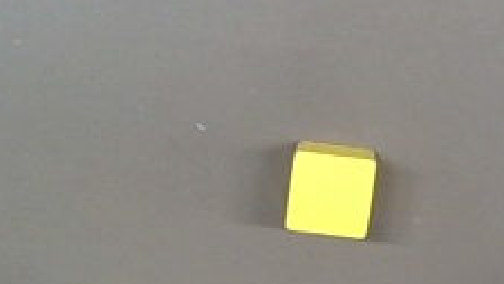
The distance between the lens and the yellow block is 52.2 cm.
